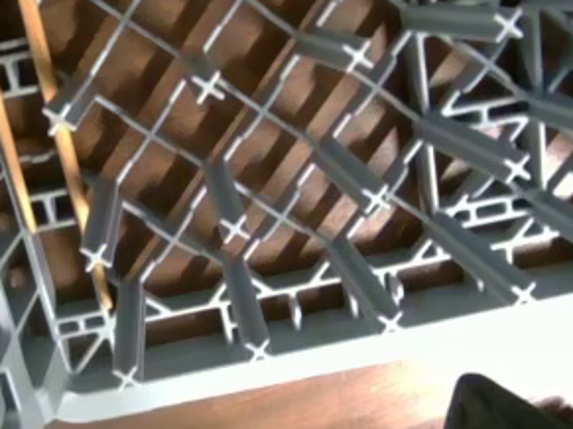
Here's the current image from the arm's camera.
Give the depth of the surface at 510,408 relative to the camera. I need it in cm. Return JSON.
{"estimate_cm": 8.6}
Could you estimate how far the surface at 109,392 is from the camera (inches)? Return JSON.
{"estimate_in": 12.7}
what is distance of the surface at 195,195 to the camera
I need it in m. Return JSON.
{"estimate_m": 0.312}
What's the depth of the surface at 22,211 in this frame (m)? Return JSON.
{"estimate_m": 0.289}
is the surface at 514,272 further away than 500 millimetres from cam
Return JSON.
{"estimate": false}
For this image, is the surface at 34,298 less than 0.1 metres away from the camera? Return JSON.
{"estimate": false}
